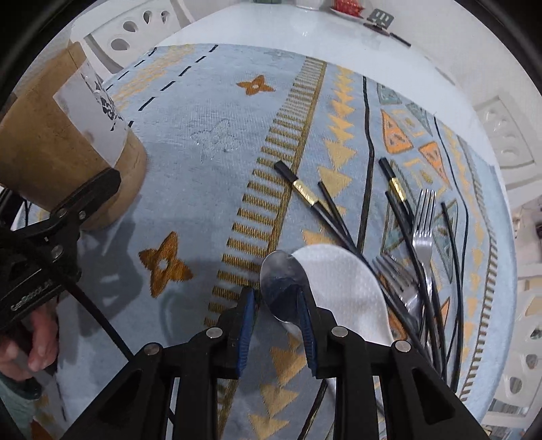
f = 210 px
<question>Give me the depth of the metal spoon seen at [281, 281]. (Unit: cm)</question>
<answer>The depth is 11.7 cm.</answer>
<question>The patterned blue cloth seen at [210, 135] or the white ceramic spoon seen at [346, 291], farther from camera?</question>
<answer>The patterned blue cloth.</answer>
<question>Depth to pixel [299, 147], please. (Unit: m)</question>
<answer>It's roughly 0.146 m from the lens.</answer>
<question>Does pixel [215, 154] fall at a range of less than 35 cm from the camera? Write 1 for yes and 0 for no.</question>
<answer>1</answer>
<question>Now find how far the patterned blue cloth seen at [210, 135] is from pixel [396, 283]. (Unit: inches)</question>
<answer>My estimate is 7.0 in.</answer>
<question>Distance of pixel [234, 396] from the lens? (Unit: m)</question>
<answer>Its depth is about 0.103 m.</answer>
